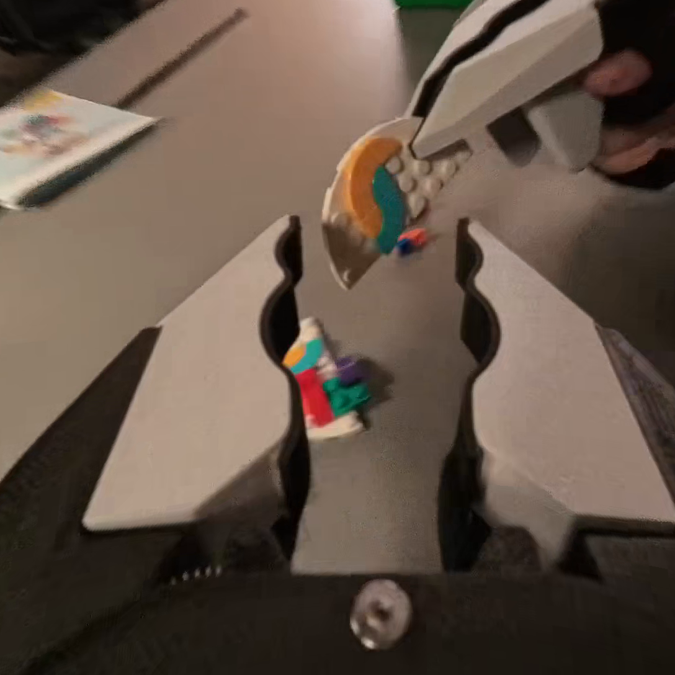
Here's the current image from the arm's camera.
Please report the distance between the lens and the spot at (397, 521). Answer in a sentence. The spot at (397, 521) lies at roughly 7.1 in from the camera.
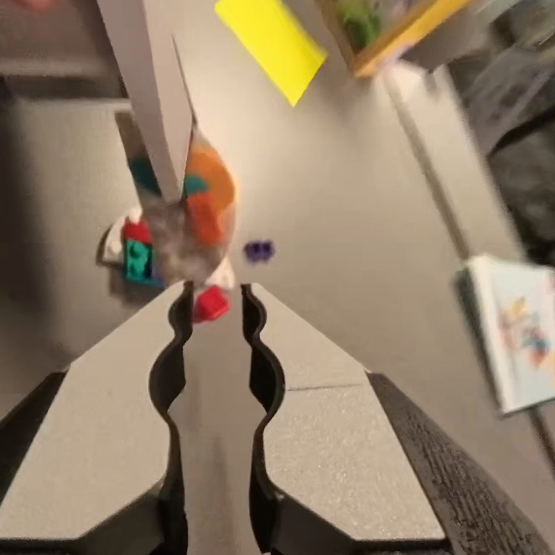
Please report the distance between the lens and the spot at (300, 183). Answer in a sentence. The spot at (300, 183) lies at roughly 11.4 in from the camera.
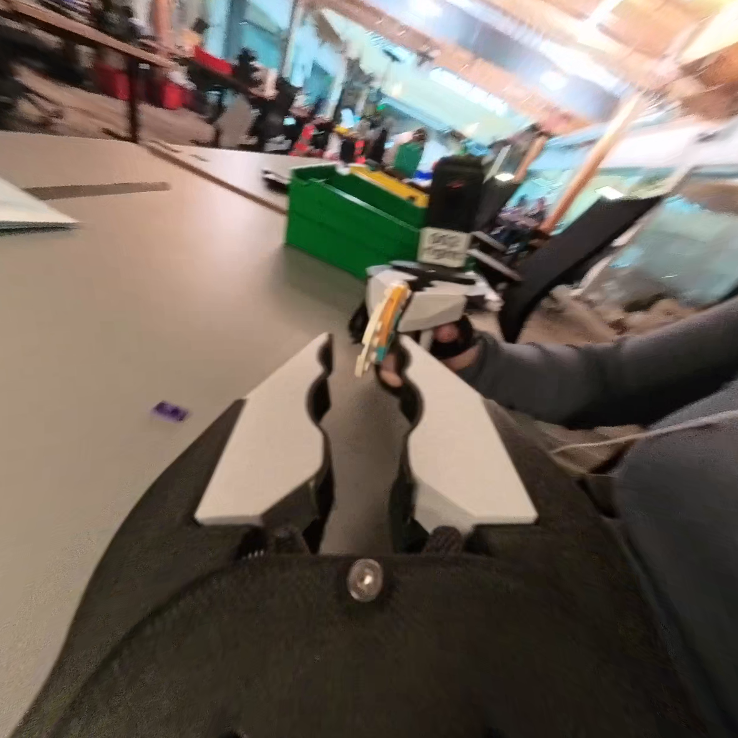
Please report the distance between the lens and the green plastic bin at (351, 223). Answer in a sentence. The green plastic bin at (351, 223) lies at roughly 17.2 in from the camera.
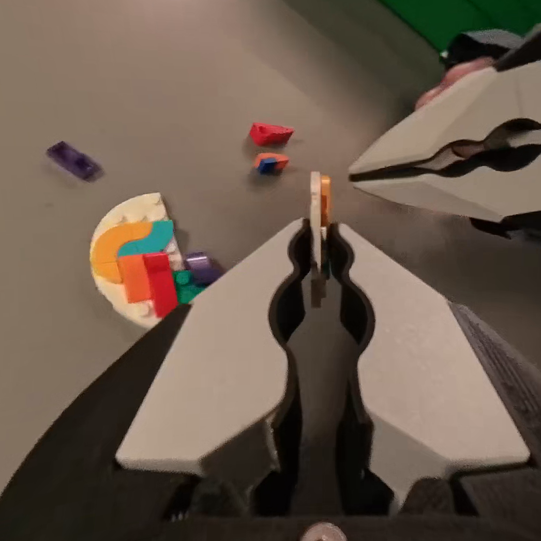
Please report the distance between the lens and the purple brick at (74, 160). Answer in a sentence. The purple brick at (74, 160) lies at roughly 7.0 in from the camera.
